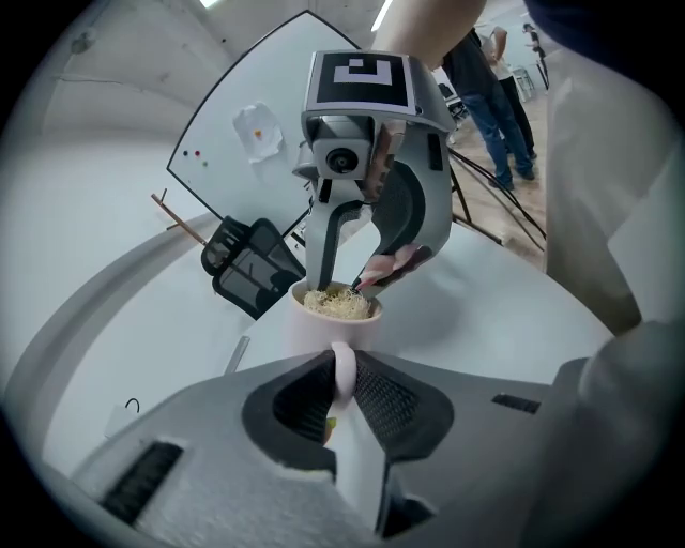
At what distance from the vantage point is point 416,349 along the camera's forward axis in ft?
0.455

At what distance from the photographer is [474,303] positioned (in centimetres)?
12.5

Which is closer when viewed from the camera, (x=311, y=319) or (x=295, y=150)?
(x=311, y=319)

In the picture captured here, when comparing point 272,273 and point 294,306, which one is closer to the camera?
point 294,306

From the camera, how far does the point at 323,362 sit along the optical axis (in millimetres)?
90

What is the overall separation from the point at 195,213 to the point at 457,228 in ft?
5.530

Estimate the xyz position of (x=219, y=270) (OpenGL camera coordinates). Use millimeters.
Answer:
(-687, 7, -786)

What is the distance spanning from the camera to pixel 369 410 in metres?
0.082

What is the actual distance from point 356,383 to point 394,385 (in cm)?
4.0

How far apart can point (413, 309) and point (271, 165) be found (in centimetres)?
89.4

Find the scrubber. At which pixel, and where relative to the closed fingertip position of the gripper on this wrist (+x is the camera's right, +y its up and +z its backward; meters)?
(337,305), offset (-0.011, 0.028, -0.009)

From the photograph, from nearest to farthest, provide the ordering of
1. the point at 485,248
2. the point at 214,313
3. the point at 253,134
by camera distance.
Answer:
the point at 485,248, the point at 253,134, the point at 214,313

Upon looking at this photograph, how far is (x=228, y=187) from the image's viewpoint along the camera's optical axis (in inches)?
28.54

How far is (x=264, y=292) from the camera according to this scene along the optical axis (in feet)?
2.755

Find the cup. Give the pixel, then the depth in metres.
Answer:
[333,331], 0.113 metres

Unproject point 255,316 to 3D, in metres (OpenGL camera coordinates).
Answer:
(-0.496, -0.258, -0.845)

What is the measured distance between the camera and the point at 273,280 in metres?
0.831

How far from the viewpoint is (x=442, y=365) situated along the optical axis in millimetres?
113

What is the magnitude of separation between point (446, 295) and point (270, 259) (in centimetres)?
83.2
